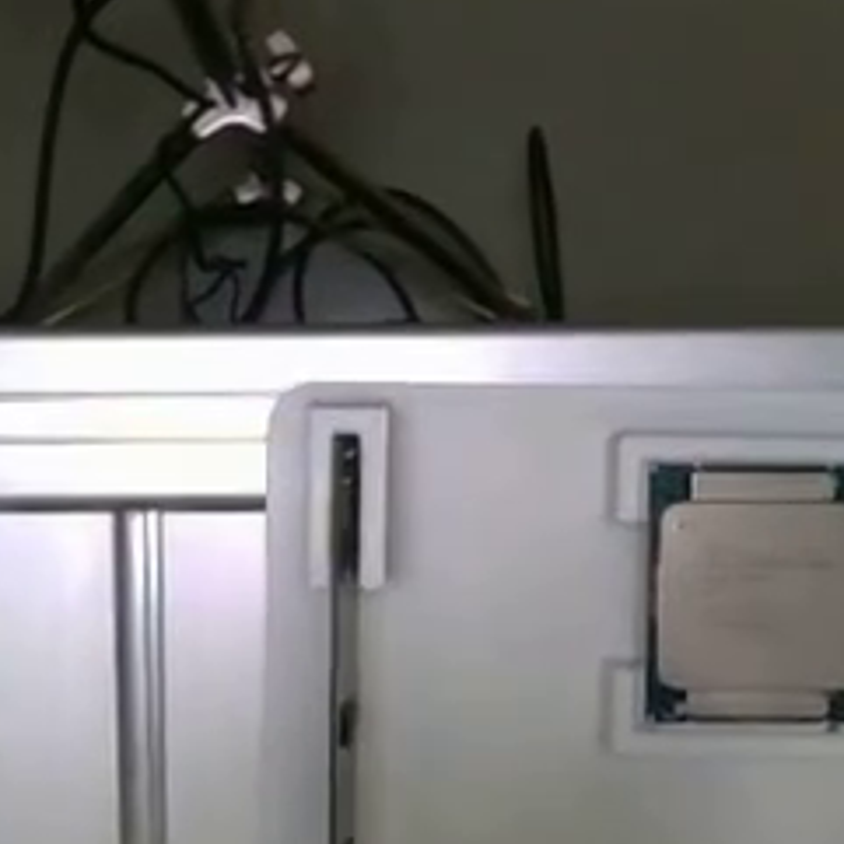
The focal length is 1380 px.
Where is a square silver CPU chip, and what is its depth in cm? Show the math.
Pixel: (758, 628)
Opposite edges: (759, 471), (759, 719)
Size in the image = 719 − 471 = 248 px
Actual size ≈ 5.0 cm
Depth = focal length × actual size ÷ size in the image = 1380 × 5.0 ÷ 248 = 27.8 cm
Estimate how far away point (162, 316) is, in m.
1.010
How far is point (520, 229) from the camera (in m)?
1.137
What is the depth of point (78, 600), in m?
0.294
